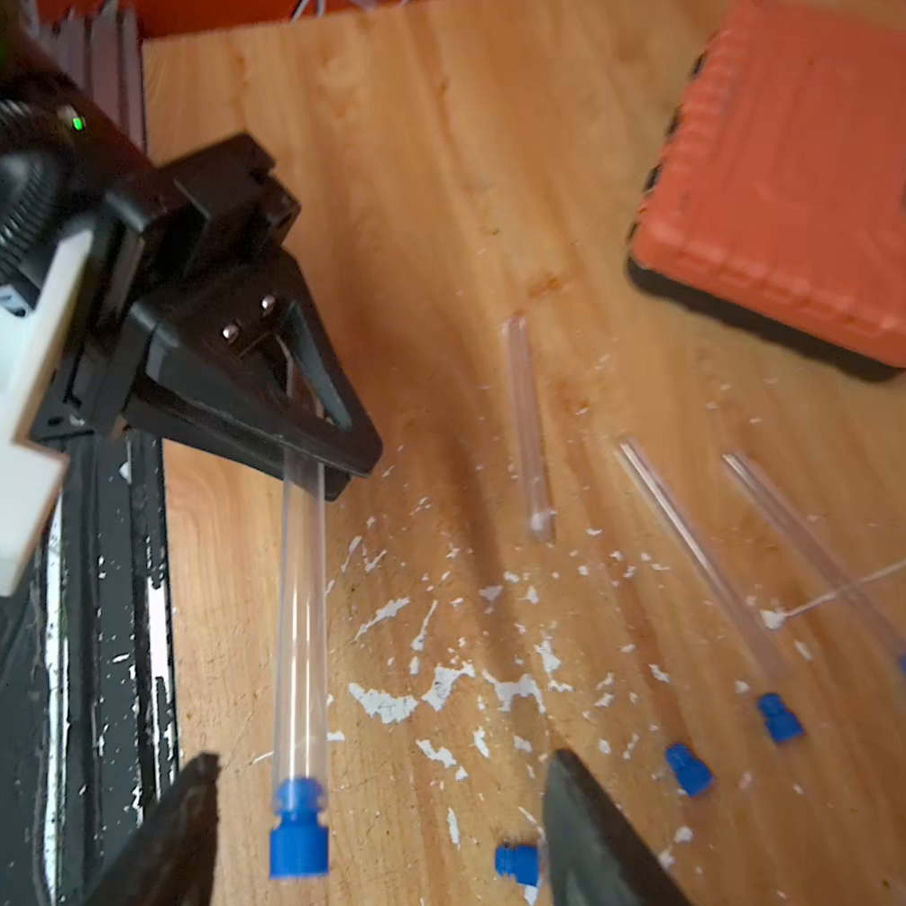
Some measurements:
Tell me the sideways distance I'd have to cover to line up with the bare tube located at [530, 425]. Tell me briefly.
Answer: Around 93 millimetres right.
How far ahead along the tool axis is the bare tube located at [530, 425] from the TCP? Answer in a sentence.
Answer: I'd say 301 millimetres.
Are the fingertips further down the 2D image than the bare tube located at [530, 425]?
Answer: Yes.
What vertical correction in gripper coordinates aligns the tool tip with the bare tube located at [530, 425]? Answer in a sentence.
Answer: It's 82 millimetres down in the gripper's frame.
